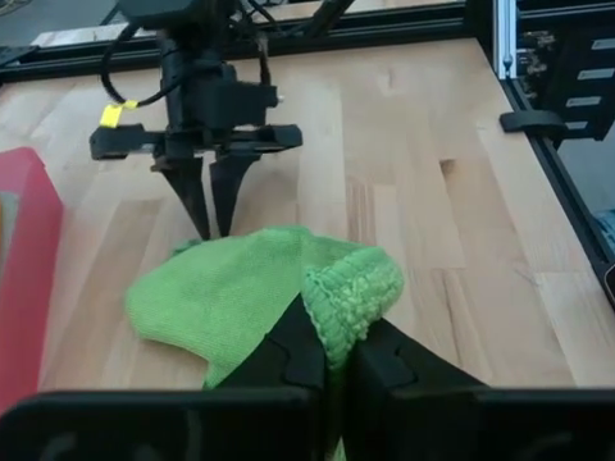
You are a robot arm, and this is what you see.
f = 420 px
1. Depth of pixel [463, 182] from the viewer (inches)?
15.8in
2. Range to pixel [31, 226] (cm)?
35.5cm
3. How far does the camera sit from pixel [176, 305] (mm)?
312mm
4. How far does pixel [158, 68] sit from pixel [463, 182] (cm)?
47.8cm
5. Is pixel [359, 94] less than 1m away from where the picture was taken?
Yes
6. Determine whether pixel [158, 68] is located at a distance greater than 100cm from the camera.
No
